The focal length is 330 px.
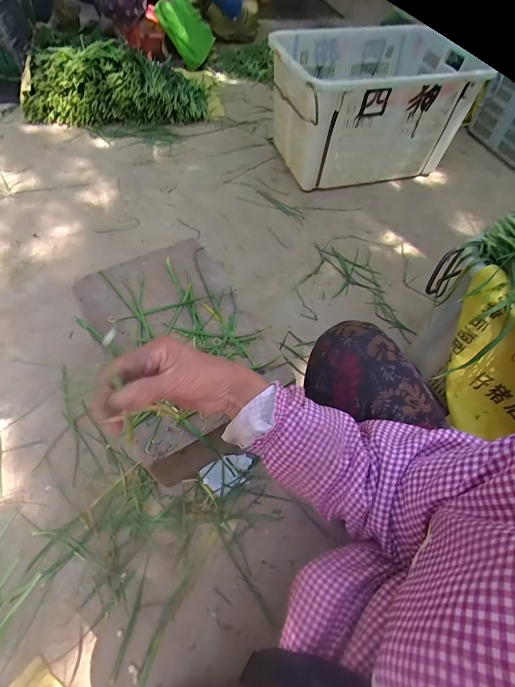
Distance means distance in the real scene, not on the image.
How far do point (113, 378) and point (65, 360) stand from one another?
2.165 feet

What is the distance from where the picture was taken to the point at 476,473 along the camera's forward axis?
24.6 cm

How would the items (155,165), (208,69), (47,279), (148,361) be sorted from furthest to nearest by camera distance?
1. (208,69)
2. (155,165)
3. (47,279)
4. (148,361)

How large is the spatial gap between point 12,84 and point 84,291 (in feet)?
5.099

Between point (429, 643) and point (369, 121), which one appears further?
point (369, 121)

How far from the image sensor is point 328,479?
33.2 centimetres

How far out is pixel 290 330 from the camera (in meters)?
0.913

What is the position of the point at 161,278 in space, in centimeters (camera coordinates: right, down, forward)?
(-20.5, -13.8, 70.2)

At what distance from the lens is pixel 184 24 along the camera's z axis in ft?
4.737

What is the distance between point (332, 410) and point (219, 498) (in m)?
0.417

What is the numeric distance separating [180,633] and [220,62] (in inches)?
80.76

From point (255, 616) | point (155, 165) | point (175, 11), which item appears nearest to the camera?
point (255, 616)

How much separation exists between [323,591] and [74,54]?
1.750 metres

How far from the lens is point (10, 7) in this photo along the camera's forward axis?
125.6 centimetres

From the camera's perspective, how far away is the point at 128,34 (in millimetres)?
1523

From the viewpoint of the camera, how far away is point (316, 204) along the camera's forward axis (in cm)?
123.9

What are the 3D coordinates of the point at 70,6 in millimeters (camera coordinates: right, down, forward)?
(-963, -1733, 1685)

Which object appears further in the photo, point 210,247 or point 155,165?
point 155,165

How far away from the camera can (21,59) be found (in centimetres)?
134.4

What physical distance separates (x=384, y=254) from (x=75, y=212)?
1.075 m

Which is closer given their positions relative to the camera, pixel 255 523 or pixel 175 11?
pixel 255 523

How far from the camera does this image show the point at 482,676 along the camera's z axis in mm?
152

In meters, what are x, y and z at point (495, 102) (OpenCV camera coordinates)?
(0.857, -0.867, 1.181)
